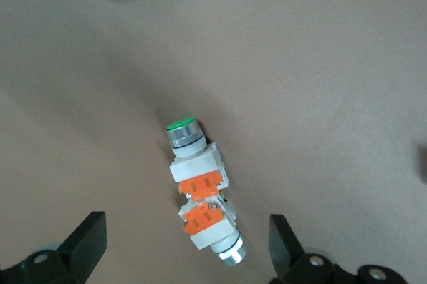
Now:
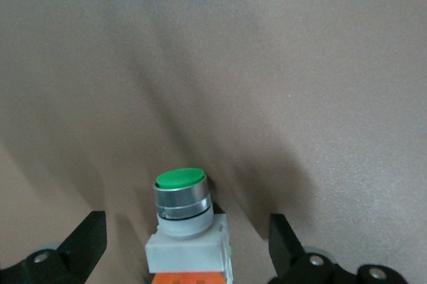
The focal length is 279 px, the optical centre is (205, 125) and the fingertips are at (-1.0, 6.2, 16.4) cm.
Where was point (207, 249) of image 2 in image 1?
[205, 158]
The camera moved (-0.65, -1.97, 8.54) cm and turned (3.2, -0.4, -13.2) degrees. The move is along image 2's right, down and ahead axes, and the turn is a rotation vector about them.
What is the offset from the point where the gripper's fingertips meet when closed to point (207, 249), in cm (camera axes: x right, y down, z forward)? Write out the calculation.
Match in image 1: (205, 158)
Lens distortion: small
With the camera's turn undone = (205, 158) rotated by (-3.2, 0.4, 13.2) degrees = (198, 173)
Shift in y = 173 - 249 = -76 px
Pixels from centre = 173 - 125 = 48 px
Depth = (focal length * move down - pixels from centre * move ahead) / shift = (279 * (-1.97) - 48 * 8.54) / (-76) = (-549.63 - 409.92) / (-76) = -959.55 / (-76) = 12.6 cm
Right of the camera = (x - centre x) * depth / focal length = (207 - 205) * 12.6 / 279 = 0.1 cm
Down from the camera = (y - centre y) * depth / focal length = (249 - 125) * 12.6 / 279 = 5.6 cm
From the fingertips = (right, down, depth) - fingertips = (0.1, 5.6, 12.6) - (-1.0, 6.2, 16.4) = (1.1, -0.6, -3.8) cm
Between the fingers? maybe
